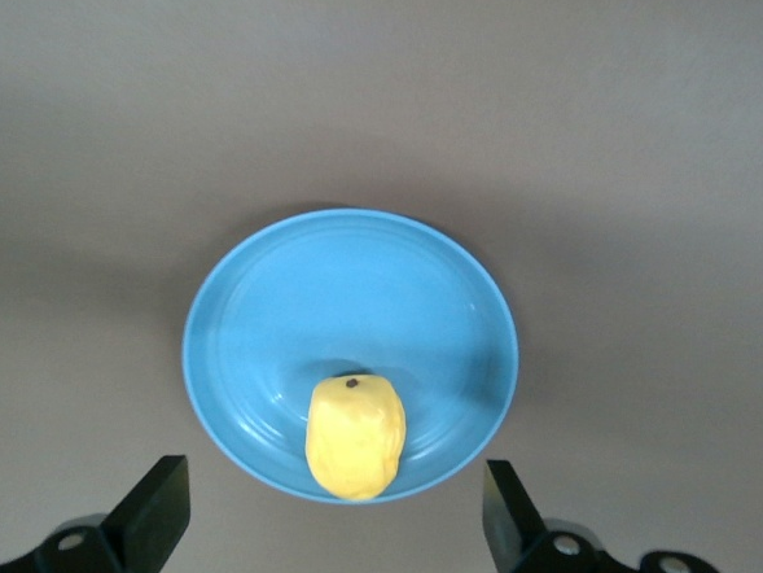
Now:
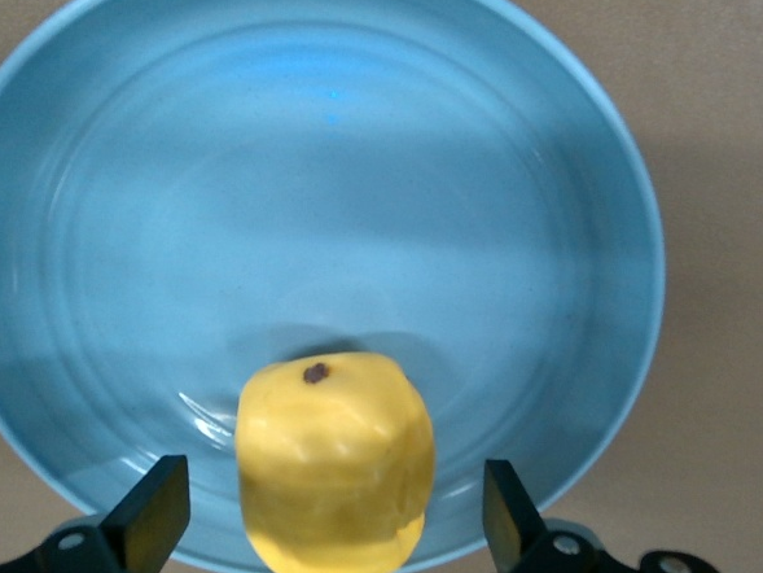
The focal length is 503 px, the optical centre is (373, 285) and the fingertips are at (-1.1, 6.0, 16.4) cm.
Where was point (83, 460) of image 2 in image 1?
[223, 425]
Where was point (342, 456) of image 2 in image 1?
[363, 423]
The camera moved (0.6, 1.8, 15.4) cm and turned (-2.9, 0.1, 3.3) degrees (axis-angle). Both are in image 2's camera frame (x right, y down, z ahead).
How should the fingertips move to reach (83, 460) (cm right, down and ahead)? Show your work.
In image 1: (223, 425)
Lens distortion: small
Corrected for the turn = (223, 425) rotated by (2.9, -0.1, -3.3) degrees = (231, 406)
Parallax in x = 231 - 83 = 148 px
Pixels from centre = 231 - 373 = -142 px
Depth = (focal length · move right - pixels from centre · move ahead) / parallax = (503 · 0.6 - (-142) · 15.4) / 148 = (301.8 - (-2186.8)) / 148 = 2488.6 / 148 = 16.8 cm
Right of the camera = (x - centre x) · depth / focal length = (83 - 373) · 16.8 / 503 = -9.7 cm
Down from the camera = (y - centre y) · depth / focal length = (460 - 285) · 16.8 / 503 = 5.8 cm
From the fingertips = (right, down, depth) - fingertips = (-9.7, 5.8, 16.8) - (-1.1, 6.0, 16.4) = (-8.6, -0.2, 0.4) cm
Between the fingers? no
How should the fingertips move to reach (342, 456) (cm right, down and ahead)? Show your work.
In image 1: (363, 423)
Lens distortion: small
Corrected for the turn = (363, 423) rotated by (2.9, -0.1, -3.3) degrees = (369, 396)
Parallax in y = 396 - 456 = -60 px
Pixels from centre = 396 - 285 = 111 px
Depth = (focal length · move down - pixels from centre · move ahead) / parallax = (503 · 1.8 - 111 · 15.4) / (-60) = (905.4 - 1709.4) / (-60) = -804 / (-60) = 13.4 cm
Right of the camera = (x - centre x) · depth / focal length = (342 - 373) · 13.4 / 503 = -0.8 cm
Down from the camera = (y - centre y) · depth / focal length = (456 - 285) · 13.4 / 503 = 4.6 cm
From the fingertips = (right, down, depth) - fingertips = (-0.8, 4.6, 13.4) - (-1.1, 6.0, 16.4) = (0.3, -1.4, -3.0) cm
Between the fingers? maybe
